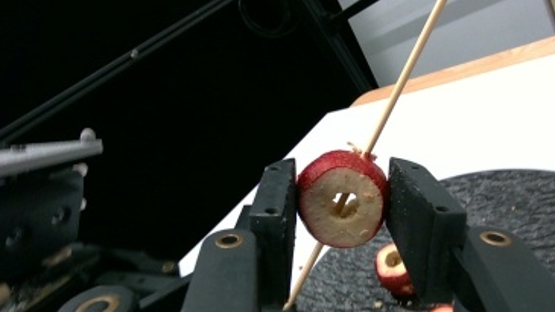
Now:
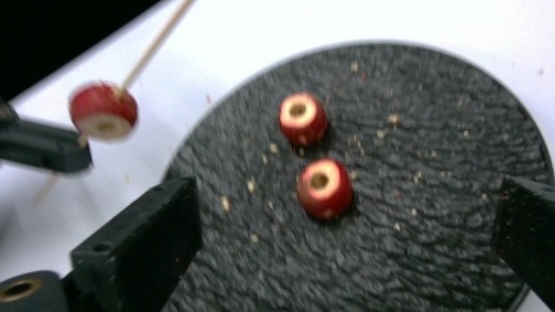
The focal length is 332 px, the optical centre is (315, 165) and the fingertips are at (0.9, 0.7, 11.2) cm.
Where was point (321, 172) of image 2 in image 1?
out of view
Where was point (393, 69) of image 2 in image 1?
[476, 198]
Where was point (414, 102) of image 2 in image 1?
[513, 225]
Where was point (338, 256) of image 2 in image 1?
out of view
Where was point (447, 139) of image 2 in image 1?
out of view
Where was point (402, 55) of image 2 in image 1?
[480, 183]
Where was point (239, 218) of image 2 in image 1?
out of view
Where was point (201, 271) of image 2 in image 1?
out of view
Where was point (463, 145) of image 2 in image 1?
out of view
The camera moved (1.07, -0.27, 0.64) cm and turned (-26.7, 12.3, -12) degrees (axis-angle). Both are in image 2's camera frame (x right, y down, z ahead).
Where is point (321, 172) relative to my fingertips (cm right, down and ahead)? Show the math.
Match in image 1: out of view, so can't triangulate
Depth ≈ 17.0 cm
Right of the camera = (x - centre x) × depth / focal length = (321 - 315) × 17.0 / 332 = 0.3 cm
Down from the camera = (y - centre y) × depth / focal length = (172 - 165) × 17.0 / 332 = 0.4 cm
Offset = (right, down, depth) - fingertips = (0.3, 0.4, 17.0) - (0.9, 0.7, 11.2) = (-0.6, -0.3, 5.8) cm
If I closed now, would that point be between the fingertips? no
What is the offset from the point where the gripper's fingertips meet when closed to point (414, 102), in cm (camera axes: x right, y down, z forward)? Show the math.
Match in image 1: (513, 225)
Lens distortion: small, but there's too little parallax to triangulate reliably
Depth ≈ 19.5 cm
Right of the camera = (x - centre x) × depth / focal length = (414 - 315) × 19.5 / 332 = 5.8 cm
Down from the camera = (y - centre y) × depth / focal length = (102 - 165) × 19.5 / 332 = -3.7 cm
Offset = (right, down, depth) - fingertips = (5.8, -3.7, 19.5) - (0.9, 0.7, 11.2) = (4.9, -4.4, 8.3) cm
If I closed now, would that point be between the fingertips? no
